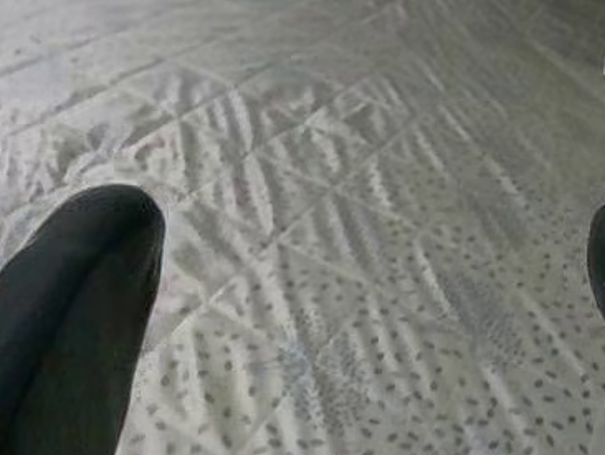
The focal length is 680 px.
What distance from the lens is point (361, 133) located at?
75.0 centimetres

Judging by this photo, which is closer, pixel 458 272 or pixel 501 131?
pixel 458 272

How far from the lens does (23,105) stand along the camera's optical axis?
2.283 feet

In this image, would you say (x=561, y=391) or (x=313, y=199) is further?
(x=313, y=199)

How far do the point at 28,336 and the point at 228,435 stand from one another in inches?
15.99

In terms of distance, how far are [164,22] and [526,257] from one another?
0.560 metres

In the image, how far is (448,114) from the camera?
81.5cm

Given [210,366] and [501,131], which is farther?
[501,131]

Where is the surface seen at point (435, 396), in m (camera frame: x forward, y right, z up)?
(0.496, 0.098, -0.124)

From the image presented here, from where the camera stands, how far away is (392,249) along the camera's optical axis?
611 mm

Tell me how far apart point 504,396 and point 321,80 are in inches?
18.40

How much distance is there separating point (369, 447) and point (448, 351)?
11.2cm

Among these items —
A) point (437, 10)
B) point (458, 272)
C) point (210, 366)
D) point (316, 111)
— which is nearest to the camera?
point (210, 366)

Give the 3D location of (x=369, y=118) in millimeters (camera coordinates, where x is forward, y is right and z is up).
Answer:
(778, 79, 129)

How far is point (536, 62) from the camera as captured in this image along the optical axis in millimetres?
985

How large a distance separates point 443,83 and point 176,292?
51.1 cm

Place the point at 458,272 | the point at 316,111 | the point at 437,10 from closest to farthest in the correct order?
the point at 458,272 → the point at 316,111 → the point at 437,10

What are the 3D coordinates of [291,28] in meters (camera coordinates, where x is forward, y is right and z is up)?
(0.924, -0.016, 0.280)

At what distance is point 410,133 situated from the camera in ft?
2.516

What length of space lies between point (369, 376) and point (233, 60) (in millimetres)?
481

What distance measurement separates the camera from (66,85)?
73.6cm

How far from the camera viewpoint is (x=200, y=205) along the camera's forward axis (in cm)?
61.7

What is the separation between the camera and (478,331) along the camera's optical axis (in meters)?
0.552
